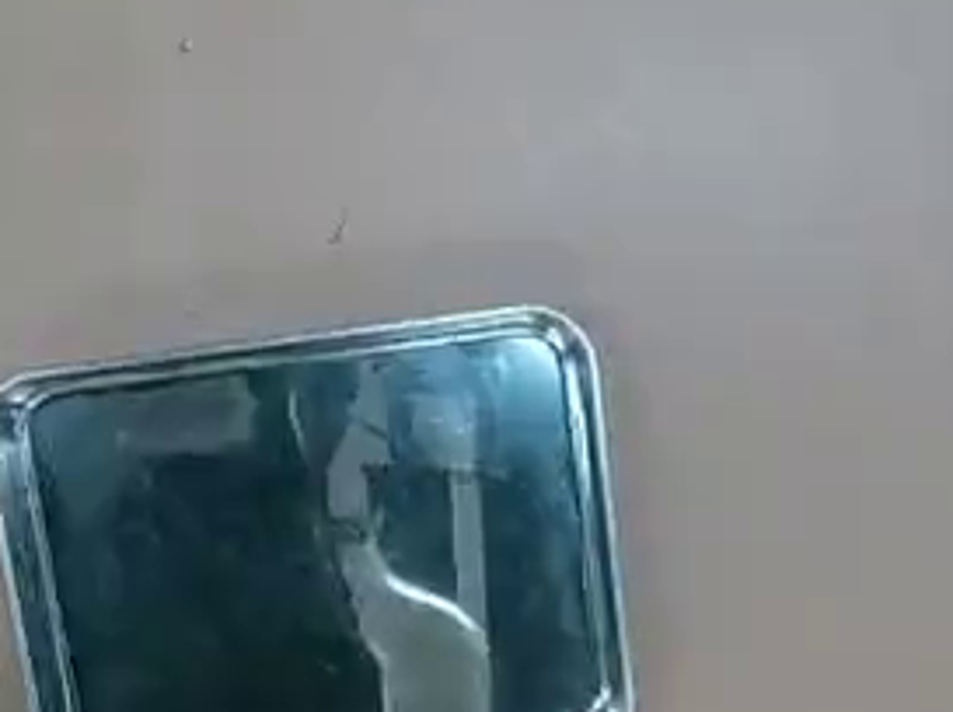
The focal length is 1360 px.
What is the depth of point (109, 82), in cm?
57.3
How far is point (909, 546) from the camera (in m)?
0.606
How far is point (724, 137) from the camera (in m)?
0.579
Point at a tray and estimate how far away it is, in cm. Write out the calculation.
Location: (301, 553)
Edge pixels: (13, 600), (612, 528)
Size in the image = √((612 - 13)² + (600 - 528)²) = 603 px
True size ≈ 26.6 cm
Distance = focal length · true size / size in the image = 1360 · 26.6 / 603 = 60.0 cm
